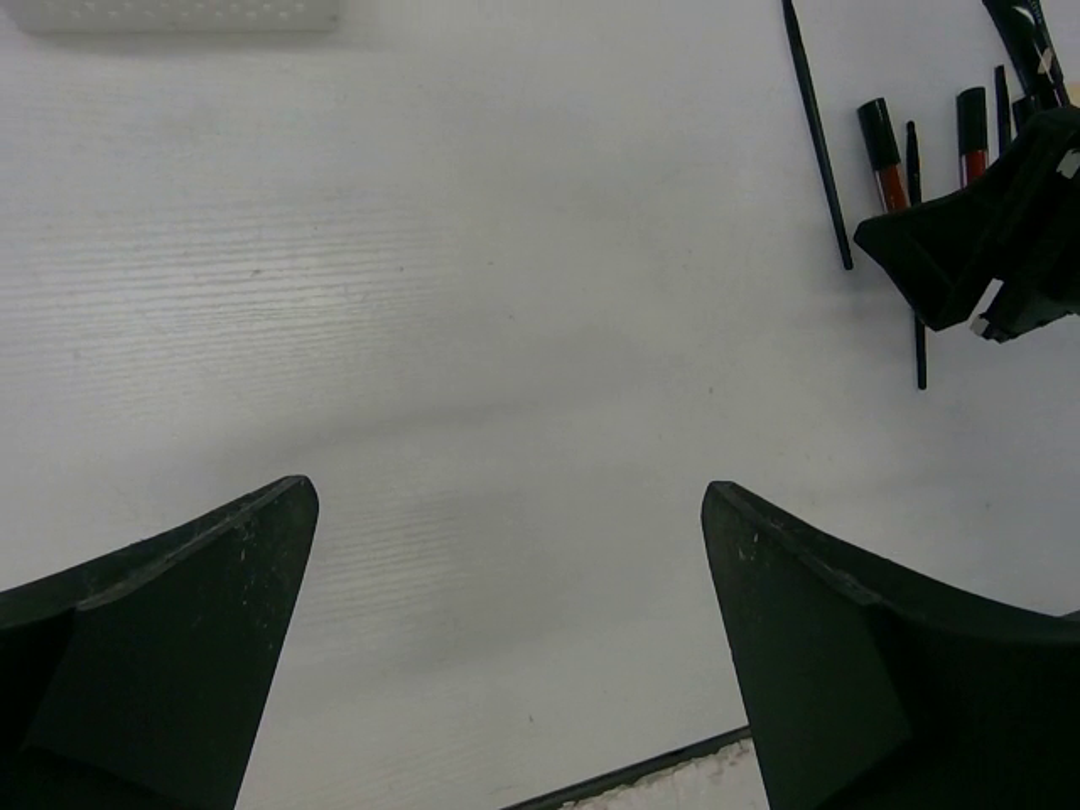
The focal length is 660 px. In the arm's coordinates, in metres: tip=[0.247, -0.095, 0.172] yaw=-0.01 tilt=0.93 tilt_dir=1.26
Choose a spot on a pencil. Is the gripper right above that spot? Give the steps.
Pencil: pixel (815, 127)
Going straight down, the gripper lands at: (392, 448)
Offset right in the picture ≈ 0.231 m
Offset up in the picture ≈ 0.175 m
Picture right, in the arm's axes = (cos(yaw), sin(yaw)) = (cos(-0.01), sin(-0.01)) = (1.000, -0.010)
Picture up, in the arm's axes = (-sin(yaw), cos(yaw)) = (0.010, 1.000)
Move = offset right × picture right + offset up × picture up = 0.231 × (1.000, -0.010) + 0.175 × (0.010, 1.000) = (0.233, 0.173) m
Target = tip + move = (0.247, -0.095) + (0.233, 0.173) = (0.480, 0.078) m
Length of the move = √(0.233² + 0.173²) = 0.290 m
Lined up (within 0.02 m)? 0.290 ≥ 0.02, so no
